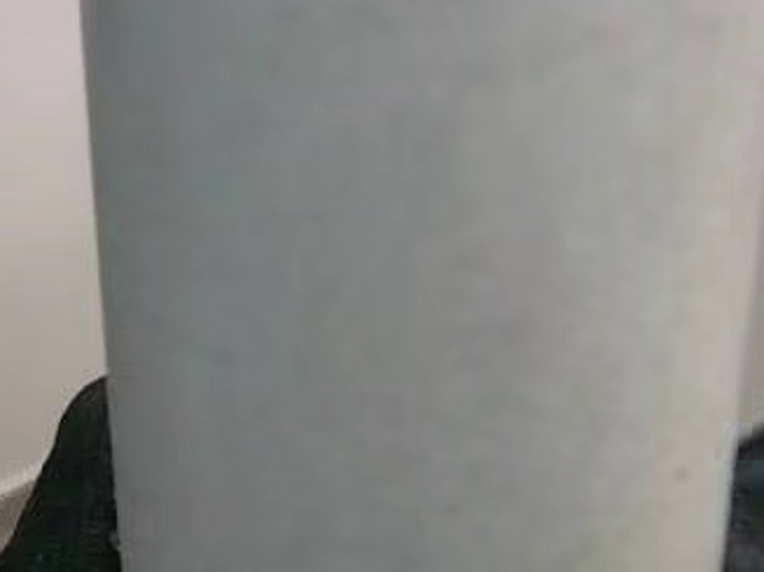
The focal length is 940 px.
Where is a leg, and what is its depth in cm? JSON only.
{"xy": [433, 349], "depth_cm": 5.1}
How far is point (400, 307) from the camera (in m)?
0.050
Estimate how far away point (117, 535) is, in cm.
6.6
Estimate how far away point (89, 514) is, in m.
0.068
